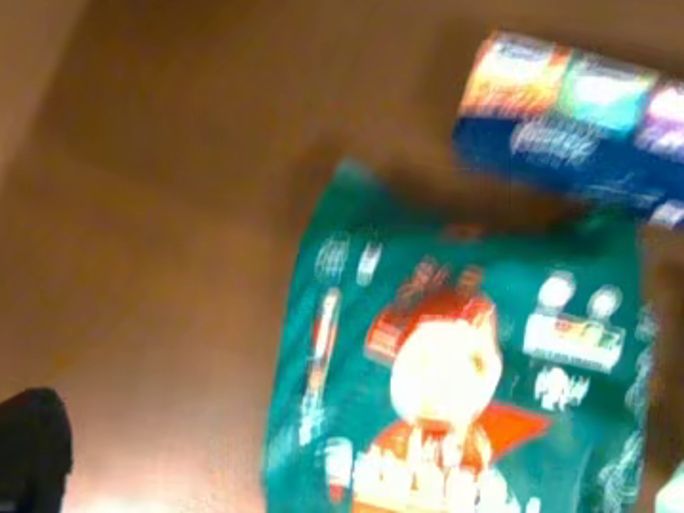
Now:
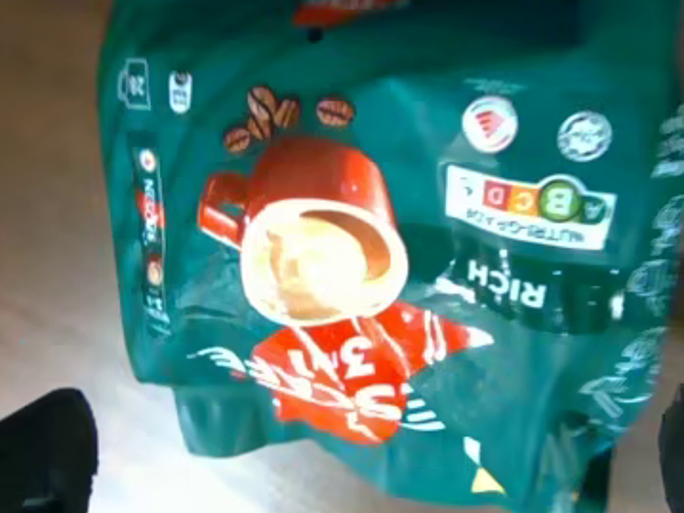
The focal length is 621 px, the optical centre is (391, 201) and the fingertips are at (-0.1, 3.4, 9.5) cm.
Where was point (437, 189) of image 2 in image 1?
[521, 327]
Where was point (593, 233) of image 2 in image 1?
[611, 355]
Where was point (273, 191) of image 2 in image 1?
[427, 319]
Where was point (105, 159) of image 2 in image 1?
[291, 301]
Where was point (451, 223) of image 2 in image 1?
[528, 349]
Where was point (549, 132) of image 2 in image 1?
[587, 297]
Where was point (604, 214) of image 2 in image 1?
[616, 344]
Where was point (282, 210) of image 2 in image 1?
[431, 331]
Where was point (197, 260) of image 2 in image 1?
[358, 365]
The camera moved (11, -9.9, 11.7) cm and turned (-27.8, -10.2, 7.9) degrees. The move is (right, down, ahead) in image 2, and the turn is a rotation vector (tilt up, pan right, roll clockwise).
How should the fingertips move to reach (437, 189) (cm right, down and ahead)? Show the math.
In image 1: (521, 327)
Lens distortion: small
With the camera's turn undone = (521, 327) rotated by (27.8, 10.2, -7.9) degrees = (645, -12)
Shift in x = 645 − 437 = 208 px
Pixels from centre = 645 − 391 = 254 px
Depth = (focal length × move right − pixels from centre × move ahead) / shift = (621 × 11 − 254 × 11.7) / 208 = (6831 − 2971.8) / 208 = 3859.2 / 208 = 18.6 cm
Right of the camera = (x − centre x) × depth / focal length = (437 − 391) × 18.6 / 621 = 1.4 cm
Down from the camera = (y − centre y) × depth / focal length = (189 − 201) × 18.6 / 621 = -0.4 cm
Offset = (right, down, depth) − fingertips = (1.4, -0.4, 18.6) − (-0.1, 3.4, 9.5) = (1.5, -3.8, 9.1) cm
Between the fingers? no
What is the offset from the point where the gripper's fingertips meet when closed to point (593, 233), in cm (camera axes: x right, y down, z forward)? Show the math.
In image 1: (611, 355)
Lens distortion: small
With the camera's turn undone = (611, 355) rotated by (27.8, 10.2, -7.9) degrees = (750, 4)
Shift in y = 4 − 233 = -229 px
Pixels from centre = 4 − 201 = -197 px
Depth = (focal length × move down − pixels from centre × move ahead) / shift = (621 × (-9.9) − (-197) × 11.7) / (-229) = (-6147.9 − (-2304.9)) / (-229) = -3843 / (-229) = 16.8 cm
Right of the camera = (x − centre x) × depth / focal length = (593 − 391) × 16.8 / 621 = 5.5 cm
Down from the camera = (y − centre y) × depth / focal length = (233 − 201) × 16.8 / 621 = 0.9 cm
Offset = (right, down, depth) − fingertips = (5.5, 0.9, 16.8) − (-0.1, 3.4, 9.5) = (5.6, -2.5, 7.3) cm
Between the fingers? no
